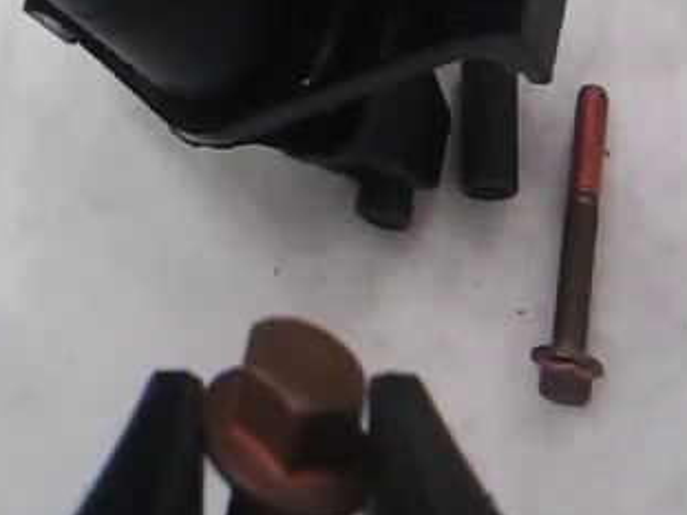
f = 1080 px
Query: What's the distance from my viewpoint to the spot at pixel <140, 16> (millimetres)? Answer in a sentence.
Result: The camera sees the spot at pixel <140, 16> at a depth of 190 millimetres.
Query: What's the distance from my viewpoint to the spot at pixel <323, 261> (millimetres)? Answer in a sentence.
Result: The camera sees the spot at pixel <323, 261> at a depth of 297 millimetres.
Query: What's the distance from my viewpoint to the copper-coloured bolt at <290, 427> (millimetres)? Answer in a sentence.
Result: The camera sees the copper-coloured bolt at <290, 427> at a depth of 111 millimetres.
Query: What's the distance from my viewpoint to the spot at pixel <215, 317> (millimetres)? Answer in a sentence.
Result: The camera sees the spot at pixel <215, 317> at a depth of 298 millimetres.
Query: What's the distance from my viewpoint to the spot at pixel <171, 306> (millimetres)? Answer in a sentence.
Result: The camera sees the spot at pixel <171, 306> at a depth of 300 millimetres.
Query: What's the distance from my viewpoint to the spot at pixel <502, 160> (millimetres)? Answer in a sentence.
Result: The camera sees the spot at pixel <502, 160> at a depth of 287 millimetres.
